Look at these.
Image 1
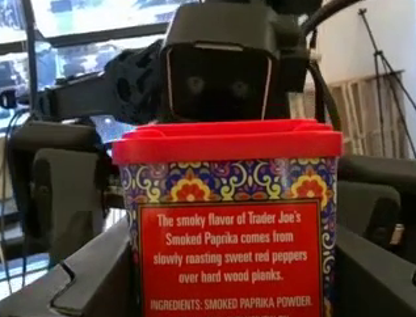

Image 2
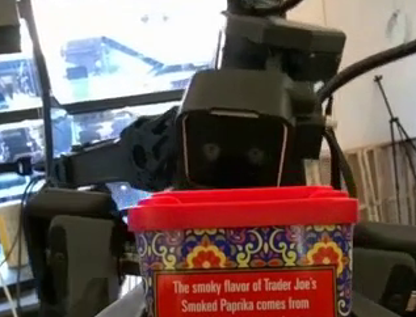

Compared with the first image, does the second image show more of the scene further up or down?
Up.

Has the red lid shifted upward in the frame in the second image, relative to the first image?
No.

